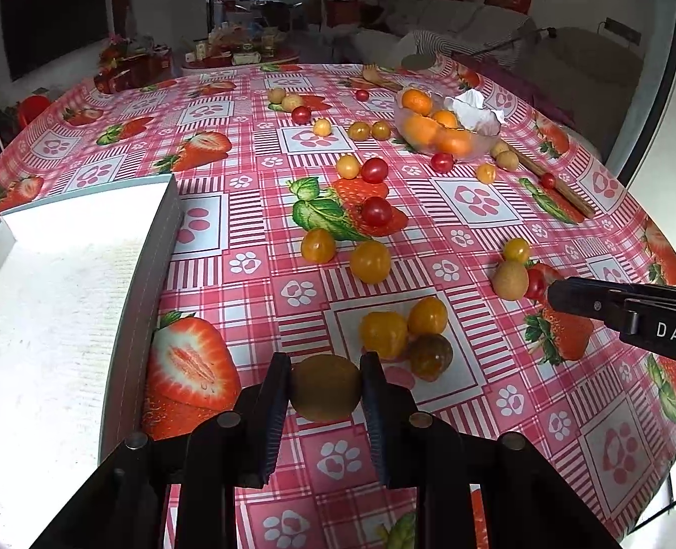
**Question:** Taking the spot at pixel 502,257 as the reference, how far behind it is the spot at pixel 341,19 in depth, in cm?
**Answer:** 246.9

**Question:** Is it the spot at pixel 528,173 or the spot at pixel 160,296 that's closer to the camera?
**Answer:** spot at pixel 160,296

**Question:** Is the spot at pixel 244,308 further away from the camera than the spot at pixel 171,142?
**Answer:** nope

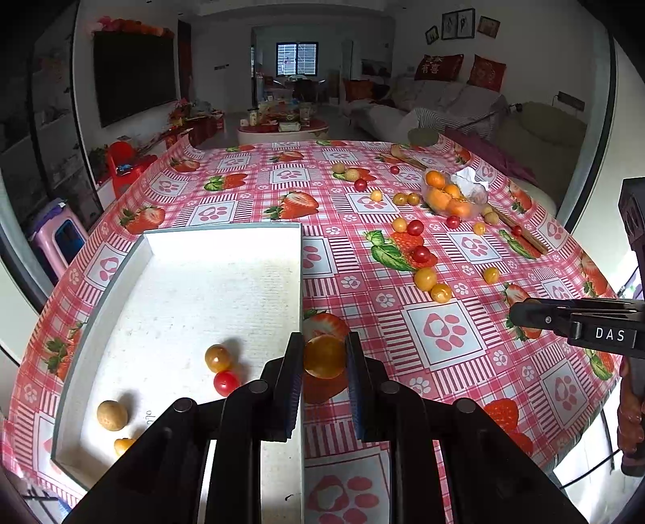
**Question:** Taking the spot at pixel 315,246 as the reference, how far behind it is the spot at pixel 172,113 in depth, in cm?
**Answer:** 217.1

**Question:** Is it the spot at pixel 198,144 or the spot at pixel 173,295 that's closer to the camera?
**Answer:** spot at pixel 173,295

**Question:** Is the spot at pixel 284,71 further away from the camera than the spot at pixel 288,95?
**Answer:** yep

